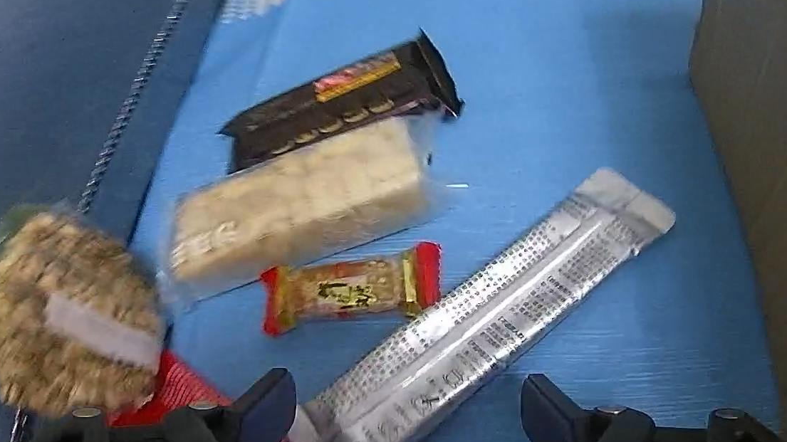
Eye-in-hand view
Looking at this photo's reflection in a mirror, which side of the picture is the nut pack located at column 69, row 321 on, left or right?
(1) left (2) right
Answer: 2
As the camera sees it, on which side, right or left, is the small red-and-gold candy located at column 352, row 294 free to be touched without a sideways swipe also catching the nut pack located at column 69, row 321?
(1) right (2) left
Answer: 1
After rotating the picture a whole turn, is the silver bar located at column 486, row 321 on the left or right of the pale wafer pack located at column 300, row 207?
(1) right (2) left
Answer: 1
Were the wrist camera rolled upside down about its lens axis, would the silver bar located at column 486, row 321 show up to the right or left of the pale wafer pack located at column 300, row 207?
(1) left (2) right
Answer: 1
